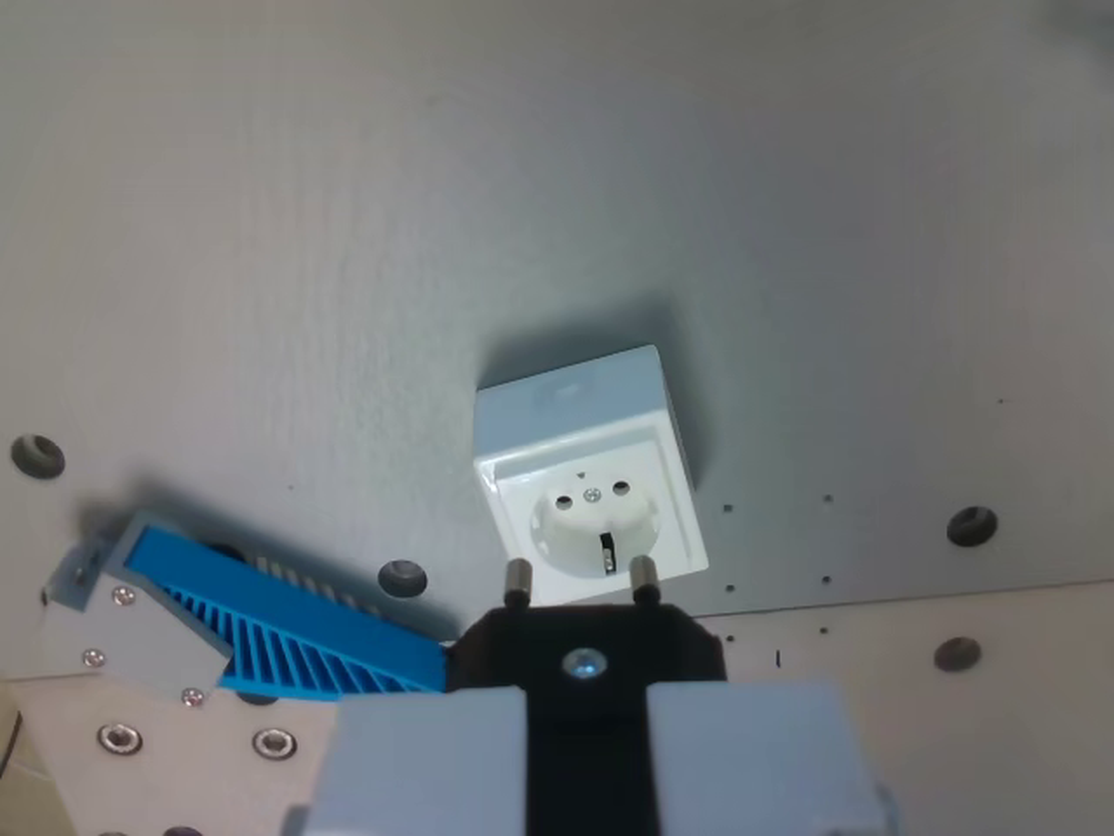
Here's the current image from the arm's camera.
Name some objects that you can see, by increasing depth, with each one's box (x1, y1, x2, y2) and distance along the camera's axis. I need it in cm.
- white power socket: [473, 347, 708, 604], 31.4 cm
- blue plastic ribbed part: [127, 526, 446, 700], 36.2 cm

